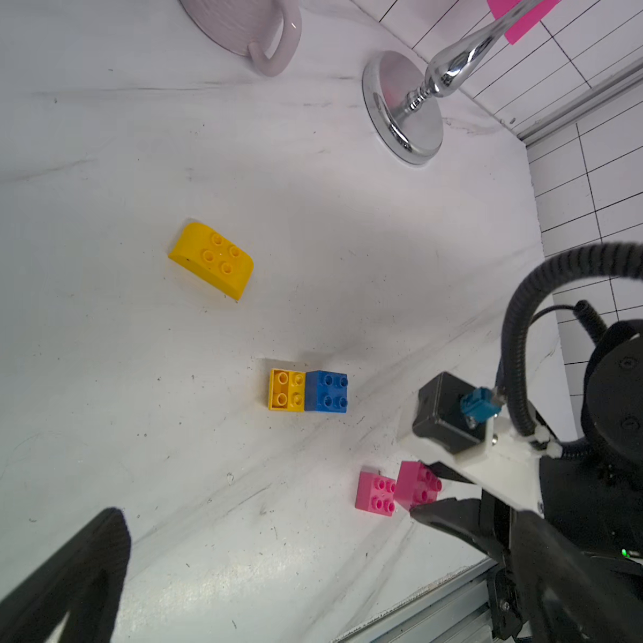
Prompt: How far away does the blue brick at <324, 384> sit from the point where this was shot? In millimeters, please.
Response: 299

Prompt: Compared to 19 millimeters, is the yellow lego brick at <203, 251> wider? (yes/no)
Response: yes

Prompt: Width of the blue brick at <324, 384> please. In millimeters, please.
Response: 37

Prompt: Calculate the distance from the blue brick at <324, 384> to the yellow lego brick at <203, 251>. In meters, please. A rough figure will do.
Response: 0.14

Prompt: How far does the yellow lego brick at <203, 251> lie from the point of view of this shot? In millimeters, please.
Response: 278

